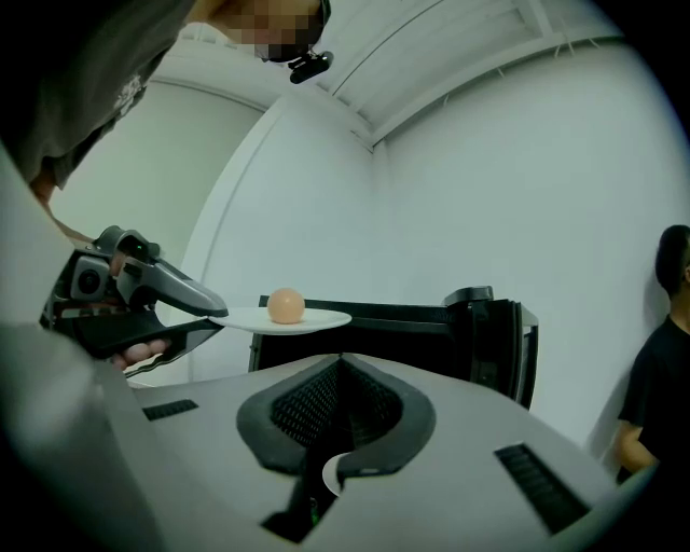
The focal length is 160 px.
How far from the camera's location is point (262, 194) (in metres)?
0.72

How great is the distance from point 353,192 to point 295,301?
114.6 centimetres

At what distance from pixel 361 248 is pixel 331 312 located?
88.9cm

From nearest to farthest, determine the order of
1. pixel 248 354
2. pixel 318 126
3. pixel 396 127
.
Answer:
pixel 248 354 → pixel 318 126 → pixel 396 127

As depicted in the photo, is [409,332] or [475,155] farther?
[475,155]

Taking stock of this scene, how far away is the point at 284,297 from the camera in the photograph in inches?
6.54

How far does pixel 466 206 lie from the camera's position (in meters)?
0.72

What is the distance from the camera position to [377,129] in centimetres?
121.7

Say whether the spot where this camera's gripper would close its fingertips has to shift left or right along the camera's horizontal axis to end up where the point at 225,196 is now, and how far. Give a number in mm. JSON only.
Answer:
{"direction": "left", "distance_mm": 544}

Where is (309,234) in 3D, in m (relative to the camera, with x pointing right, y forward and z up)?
(-0.194, 0.858, 0.230)

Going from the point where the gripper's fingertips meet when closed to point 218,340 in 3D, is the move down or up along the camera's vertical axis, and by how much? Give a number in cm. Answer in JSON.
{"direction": "down", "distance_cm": 20.2}

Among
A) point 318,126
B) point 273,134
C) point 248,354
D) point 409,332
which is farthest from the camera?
point 318,126

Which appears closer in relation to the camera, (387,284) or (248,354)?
(248,354)

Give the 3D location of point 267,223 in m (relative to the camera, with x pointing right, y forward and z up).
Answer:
(-0.378, 0.729, 0.259)

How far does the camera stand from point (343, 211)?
40.40 inches

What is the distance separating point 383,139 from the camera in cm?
130.0

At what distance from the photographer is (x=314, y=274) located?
843 millimetres

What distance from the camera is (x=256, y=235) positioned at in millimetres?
689

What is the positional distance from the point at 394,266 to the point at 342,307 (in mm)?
840

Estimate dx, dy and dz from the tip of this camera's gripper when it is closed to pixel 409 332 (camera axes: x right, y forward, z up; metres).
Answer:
(0.085, 0.083, -0.016)

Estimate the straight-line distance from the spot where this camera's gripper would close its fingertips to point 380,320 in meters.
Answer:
0.11

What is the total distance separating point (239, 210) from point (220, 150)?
0.63m

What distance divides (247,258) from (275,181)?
0.45m

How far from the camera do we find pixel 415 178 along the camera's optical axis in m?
1.00

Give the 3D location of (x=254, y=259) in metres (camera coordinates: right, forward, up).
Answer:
(-0.407, 0.675, 0.079)

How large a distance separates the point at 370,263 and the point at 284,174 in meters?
0.77
